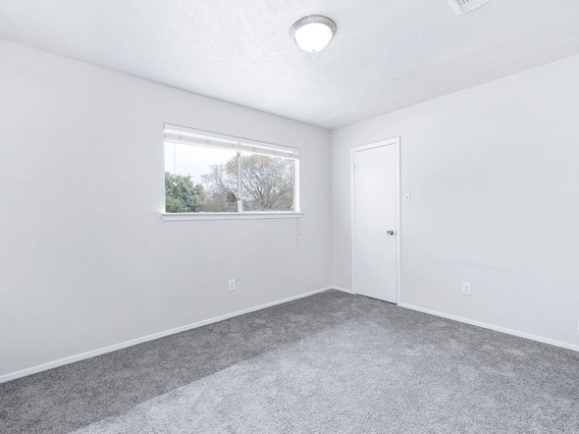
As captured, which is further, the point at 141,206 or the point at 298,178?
the point at 298,178

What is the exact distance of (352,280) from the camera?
14.2 feet

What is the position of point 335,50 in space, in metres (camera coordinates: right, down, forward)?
(0.36, -1.30, 2.34)

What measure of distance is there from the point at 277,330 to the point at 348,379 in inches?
40.5

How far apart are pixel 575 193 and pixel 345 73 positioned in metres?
2.18

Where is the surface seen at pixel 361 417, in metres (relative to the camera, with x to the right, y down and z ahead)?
(0.41, 1.15, 1.73)

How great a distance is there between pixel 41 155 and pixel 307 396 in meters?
2.62

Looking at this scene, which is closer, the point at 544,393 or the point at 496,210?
the point at 544,393

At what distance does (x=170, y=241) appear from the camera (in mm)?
2940

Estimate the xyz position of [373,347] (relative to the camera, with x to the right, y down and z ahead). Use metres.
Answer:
(0.73, 1.14, 2.61)

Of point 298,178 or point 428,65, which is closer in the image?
point 428,65

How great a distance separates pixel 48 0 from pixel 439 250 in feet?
12.8

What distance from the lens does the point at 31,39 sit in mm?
2108

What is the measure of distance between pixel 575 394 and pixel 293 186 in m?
3.24

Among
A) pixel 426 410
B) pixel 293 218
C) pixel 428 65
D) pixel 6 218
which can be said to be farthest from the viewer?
pixel 293 218

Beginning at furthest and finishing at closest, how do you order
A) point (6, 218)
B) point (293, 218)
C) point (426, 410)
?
point (293, 218) > point (6, 218) > point (426, 410)

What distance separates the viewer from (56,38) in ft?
6.90

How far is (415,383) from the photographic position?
2.06 meters

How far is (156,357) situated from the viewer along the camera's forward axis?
8.04ft

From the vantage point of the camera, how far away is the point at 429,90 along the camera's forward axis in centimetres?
316

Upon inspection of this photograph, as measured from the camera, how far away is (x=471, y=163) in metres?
3.15

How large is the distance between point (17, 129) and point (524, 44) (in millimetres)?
3869

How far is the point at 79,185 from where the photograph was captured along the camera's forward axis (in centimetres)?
241
